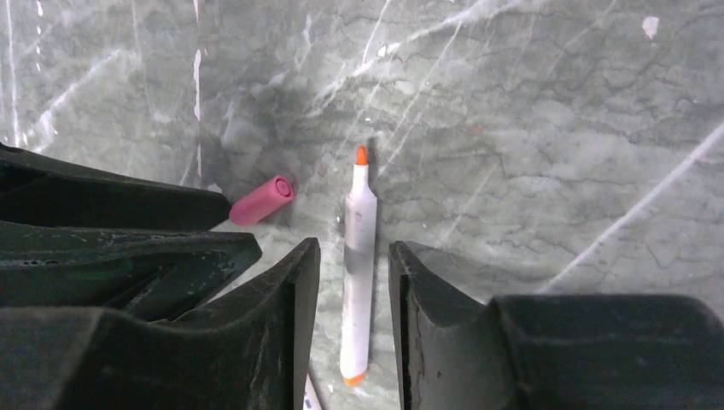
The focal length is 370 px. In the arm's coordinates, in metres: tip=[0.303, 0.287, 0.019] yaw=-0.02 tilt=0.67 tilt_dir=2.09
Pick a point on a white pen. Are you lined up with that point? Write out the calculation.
White pen: pixel (359, 256)
Spot straight below the gripper: (359, 245)
Offset right in the image ≈ 0.000 m
Offset up in the image ≈ -0.006 m
Image right, in the arm's axes = (cos(yaw), sin(yaw)) = (cos(-0.02), sin(-0.02)) = (1.000, -0.020)
Image up, in the arm's axes = (-sin(yaw), cos(yaw)) = (0.020, 1.000)
Move = offset right * image right + offset up * image up = 0.000 * (1.000, -0.020) + (-0.006) * (0.020, 1.000) = (0.000, -0.006) m
Target = tip + move = (0.303, 0.287) + (0.000, -0.006) = (0.303, 0.281) m
Distance to move = sqrt(0.000^2 + (-0.006)^2) = 0.006 m
Lined up (within 0.02 m)? 0.006 < 0.02, so yes
